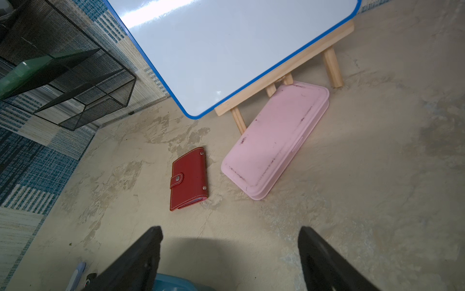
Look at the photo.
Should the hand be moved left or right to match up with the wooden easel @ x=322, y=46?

right

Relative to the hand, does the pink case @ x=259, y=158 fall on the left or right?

right

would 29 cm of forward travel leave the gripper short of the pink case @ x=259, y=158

Nope

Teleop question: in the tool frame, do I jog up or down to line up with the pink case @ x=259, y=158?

down

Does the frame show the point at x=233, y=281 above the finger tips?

Nope

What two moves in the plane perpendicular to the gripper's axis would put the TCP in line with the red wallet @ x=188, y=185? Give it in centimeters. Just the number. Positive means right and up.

[-8.1, -11.6]

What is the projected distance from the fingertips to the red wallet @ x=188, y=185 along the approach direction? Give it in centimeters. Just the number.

18.2

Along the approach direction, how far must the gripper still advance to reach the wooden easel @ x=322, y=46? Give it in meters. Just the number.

0.205

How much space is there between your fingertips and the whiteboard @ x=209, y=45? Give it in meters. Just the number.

0.237

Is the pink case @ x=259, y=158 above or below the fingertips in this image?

Above

